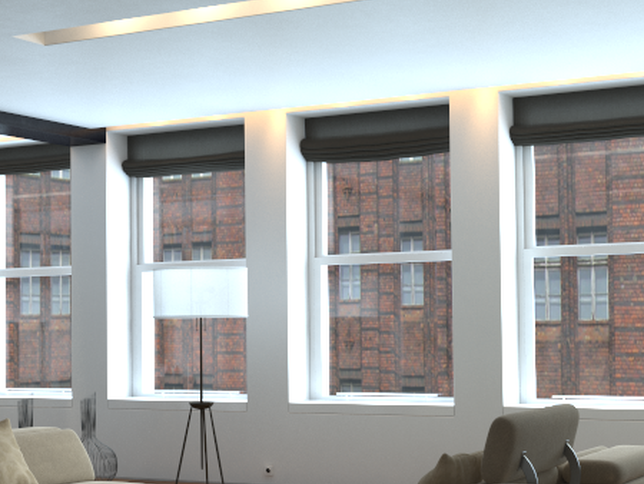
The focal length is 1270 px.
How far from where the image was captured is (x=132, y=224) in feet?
37.5

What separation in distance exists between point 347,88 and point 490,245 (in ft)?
5.12

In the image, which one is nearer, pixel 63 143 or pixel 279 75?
pixel 279 75

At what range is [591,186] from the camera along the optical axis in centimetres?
934

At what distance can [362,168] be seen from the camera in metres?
10.3

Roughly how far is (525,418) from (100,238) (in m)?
6.92

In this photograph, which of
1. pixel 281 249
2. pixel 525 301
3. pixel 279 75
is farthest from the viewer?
pixel 281 249

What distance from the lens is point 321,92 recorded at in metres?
9.37

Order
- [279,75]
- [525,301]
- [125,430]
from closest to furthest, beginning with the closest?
[279,75], [525,301], [125,430]

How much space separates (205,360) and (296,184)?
70.3 inches

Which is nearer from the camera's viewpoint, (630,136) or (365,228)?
(630,136)

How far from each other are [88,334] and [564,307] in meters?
4.27

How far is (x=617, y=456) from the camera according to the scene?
5.52 m

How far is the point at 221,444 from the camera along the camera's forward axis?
1044 centimetres

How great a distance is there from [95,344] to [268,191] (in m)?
2.18

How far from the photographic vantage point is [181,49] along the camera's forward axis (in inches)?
311

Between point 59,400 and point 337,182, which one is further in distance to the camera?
point 59,400

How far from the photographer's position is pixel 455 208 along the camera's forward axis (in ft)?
31.1

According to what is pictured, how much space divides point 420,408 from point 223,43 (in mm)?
3329

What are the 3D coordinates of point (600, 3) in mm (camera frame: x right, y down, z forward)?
(1494, -1279, 6771)

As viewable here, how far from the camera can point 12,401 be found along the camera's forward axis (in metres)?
11.6

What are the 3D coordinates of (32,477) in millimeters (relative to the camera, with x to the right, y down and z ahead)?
(-1570, 1280, 6969)

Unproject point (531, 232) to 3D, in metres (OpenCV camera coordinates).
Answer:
(1.59, -0.07, 9.56)
